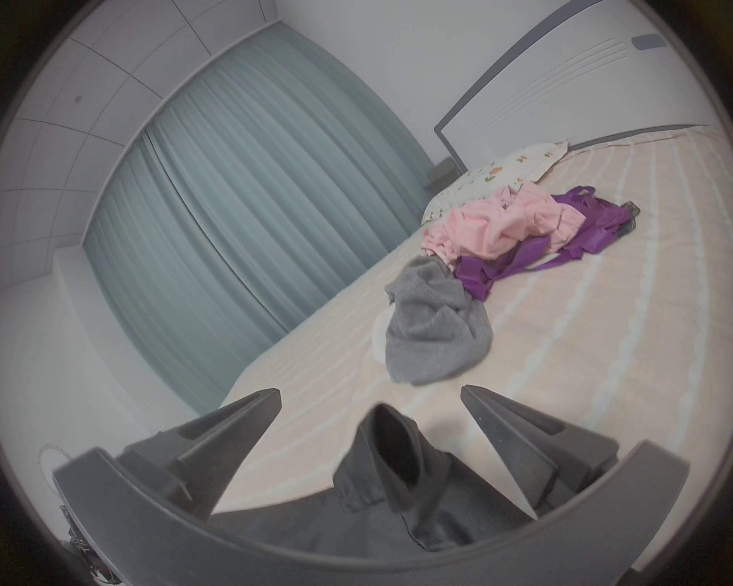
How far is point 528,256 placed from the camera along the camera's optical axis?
24.9cm

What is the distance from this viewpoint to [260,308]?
1.392 meters

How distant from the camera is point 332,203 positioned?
1300mm

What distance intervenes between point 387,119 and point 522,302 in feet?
5.477

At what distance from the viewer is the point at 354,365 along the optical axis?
37.6 cm

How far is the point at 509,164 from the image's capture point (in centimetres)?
49.7

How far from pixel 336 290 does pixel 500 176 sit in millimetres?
1197

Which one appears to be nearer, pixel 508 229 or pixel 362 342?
pixel 508 229

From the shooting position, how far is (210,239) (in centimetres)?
122.8

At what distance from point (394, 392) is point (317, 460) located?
0.146m

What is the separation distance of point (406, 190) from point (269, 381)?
149.3 cm

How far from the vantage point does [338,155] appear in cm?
122.5

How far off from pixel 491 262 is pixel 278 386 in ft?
2.048

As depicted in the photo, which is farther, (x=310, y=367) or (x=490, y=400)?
(x=310, y=367)

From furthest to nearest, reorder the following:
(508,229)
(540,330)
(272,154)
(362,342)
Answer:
1. (272,154)
2. (362,342)
3. (508,229)
4. (540,330)

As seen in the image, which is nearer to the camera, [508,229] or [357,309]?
[508,229]

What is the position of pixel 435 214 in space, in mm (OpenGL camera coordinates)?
(361, 411, -961)

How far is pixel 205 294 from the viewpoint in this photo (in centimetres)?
130.9

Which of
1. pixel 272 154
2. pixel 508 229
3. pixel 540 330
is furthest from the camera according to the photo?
pixel 272 154

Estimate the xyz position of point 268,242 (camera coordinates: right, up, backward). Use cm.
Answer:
(-69.7, 36.0, -130.3)

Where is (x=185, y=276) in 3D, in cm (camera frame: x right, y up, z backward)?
(-145.8, 13.4, -125.3)

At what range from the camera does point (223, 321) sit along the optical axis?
1376 mm
